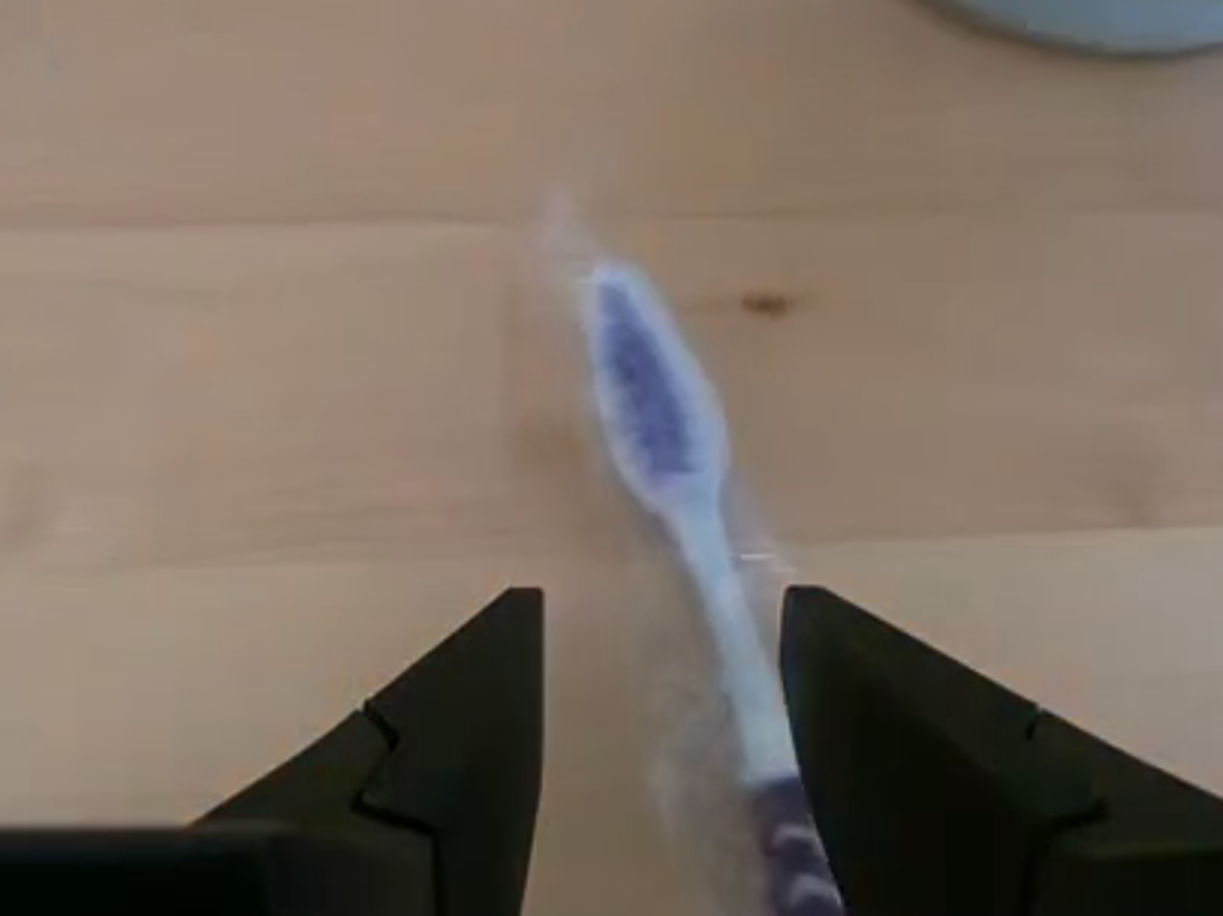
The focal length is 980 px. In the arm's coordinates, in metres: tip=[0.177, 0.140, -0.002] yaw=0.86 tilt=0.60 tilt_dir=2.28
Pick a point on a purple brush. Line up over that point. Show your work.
Purple brush: at (658, 405)
Where the gripper would land: (647, 624)
Error right in the image ≈ 0.003 m
Error up in the image ≈ 0.027 m
Image right, in the arm's axes = (cos(yaw), sin(yaw)) = (cos(0.86), sin(0.86)) = (0.652, 0.758)
Image up, in the arm's axes = (-sin(yaw), cos(yaw)) = (-0.758, 0.652)
Move = error right × image right + error up × image up = 0.003 × (0.652, 0.758) + 0.027 × (-0.758, 0.652) = (-0.019, 0.020) m
New position = tip + move = (0.177, 0.140) + (-0.019, 0.020) = (0.158, 0.160) m
Length of the move = √((-0.019)² + 0.020²) = 0.028 m
Lined up before moving (within 0.02 m)? 0.028 ≥ 0.02, so no
